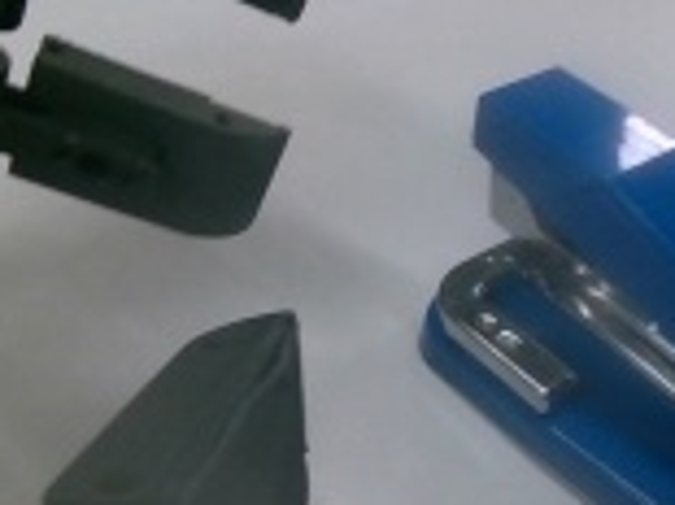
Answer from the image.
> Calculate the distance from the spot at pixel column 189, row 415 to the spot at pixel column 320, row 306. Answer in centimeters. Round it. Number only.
16
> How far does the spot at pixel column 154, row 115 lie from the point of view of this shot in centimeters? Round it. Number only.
16
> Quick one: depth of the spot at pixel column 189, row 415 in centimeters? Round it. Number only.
8
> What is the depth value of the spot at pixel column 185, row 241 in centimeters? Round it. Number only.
27
